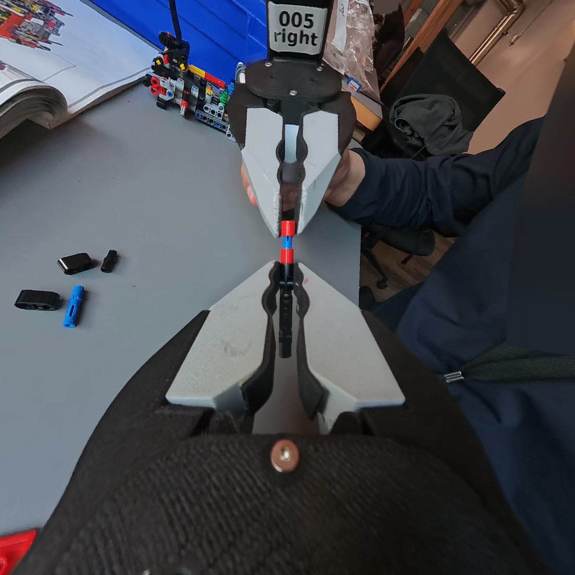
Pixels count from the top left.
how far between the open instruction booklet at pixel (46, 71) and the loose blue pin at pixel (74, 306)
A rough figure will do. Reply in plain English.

distance from the open instruction booklet at pixel (46, 71) to the loose blue pin at pixel (74, 306) is roughly 24cm

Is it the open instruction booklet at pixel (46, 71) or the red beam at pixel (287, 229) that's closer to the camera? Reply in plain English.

In the comparison between the open instruction booklet at pixel (46, 71) and the red beam at pixel (287, 229), the closer to the camera is the red beam.

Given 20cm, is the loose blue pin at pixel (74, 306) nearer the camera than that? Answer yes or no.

yes

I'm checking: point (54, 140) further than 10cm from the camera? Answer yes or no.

yes

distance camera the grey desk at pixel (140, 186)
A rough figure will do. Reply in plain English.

Along the camera's viewing axis, the grey desk at pixel (140, 186) is 20cm out.

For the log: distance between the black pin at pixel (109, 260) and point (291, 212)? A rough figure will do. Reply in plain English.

The distance from the black pin at pixel (109, 260) to point (291, 212) is 18cm.

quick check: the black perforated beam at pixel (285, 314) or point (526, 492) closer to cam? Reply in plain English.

In the depth comparison of the black perforated beam at pixel (285, 314) and point (526, 492), the closer one is the black perforated beam at pixel (285, 314).

